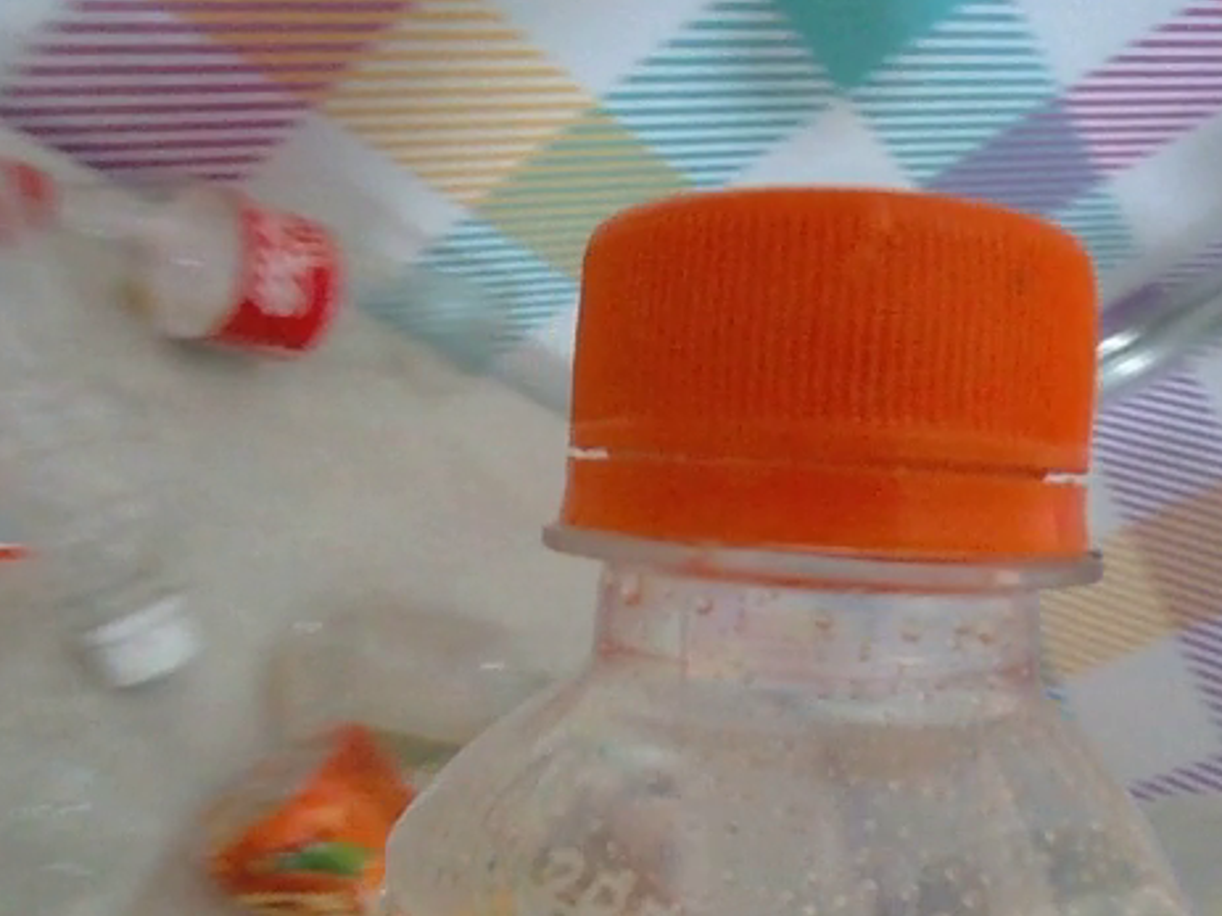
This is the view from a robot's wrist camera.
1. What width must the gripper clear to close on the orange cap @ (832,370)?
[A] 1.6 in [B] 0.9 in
B
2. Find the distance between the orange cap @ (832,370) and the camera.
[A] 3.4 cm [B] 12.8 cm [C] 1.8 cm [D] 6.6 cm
D
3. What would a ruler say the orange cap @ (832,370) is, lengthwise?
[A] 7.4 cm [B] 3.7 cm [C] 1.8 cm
B
